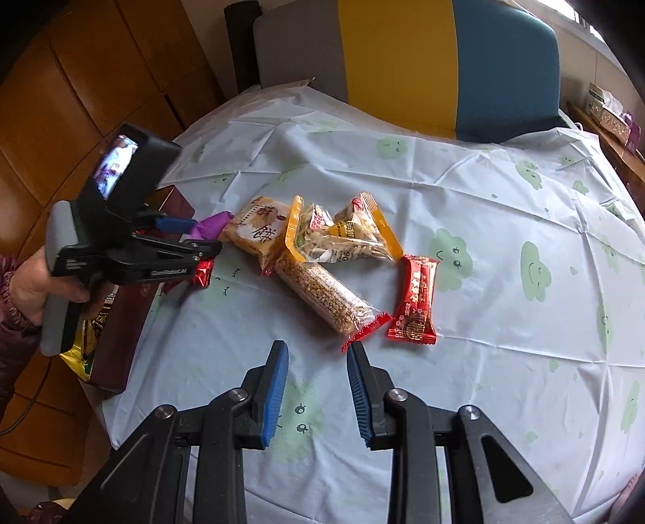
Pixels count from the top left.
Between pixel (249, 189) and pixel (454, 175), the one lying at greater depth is pixel (249, 189).
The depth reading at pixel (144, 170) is 115 millimetres.
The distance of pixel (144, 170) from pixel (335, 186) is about 198 millimetres.
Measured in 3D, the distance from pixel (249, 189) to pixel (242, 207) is 33 millimetres.
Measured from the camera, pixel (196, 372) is 191 millimetres away.
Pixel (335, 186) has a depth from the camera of 262 millimetres.
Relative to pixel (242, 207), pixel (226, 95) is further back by 796 millimetres.
